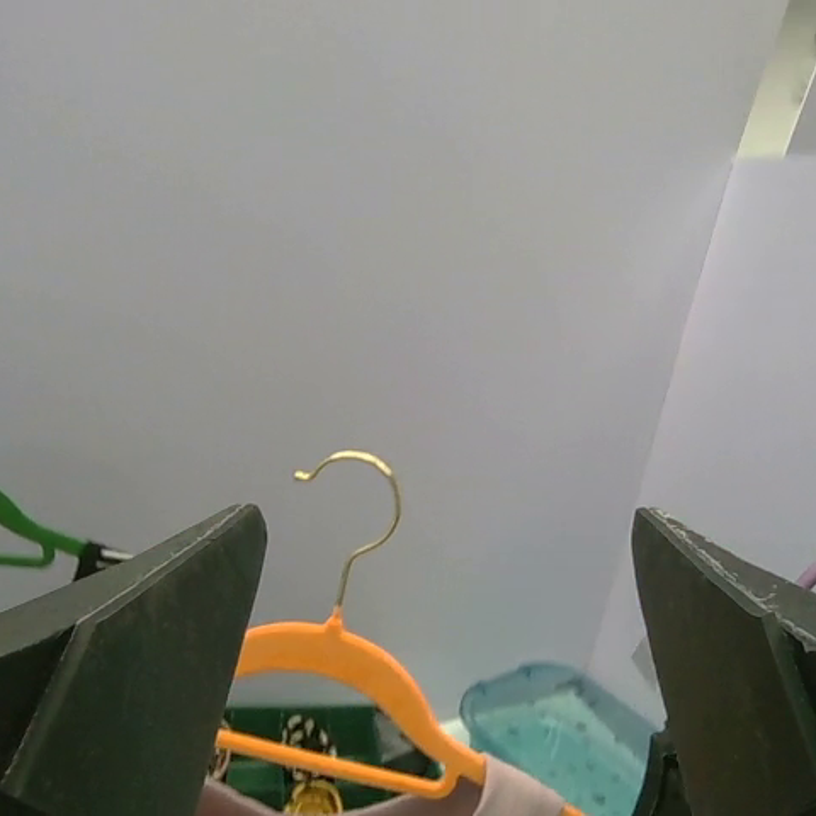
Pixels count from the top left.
Measure how far the pink fabric near (509, 791) is from the gripper's fingertips. (Unit: inches)
Answer: 8.7 inches
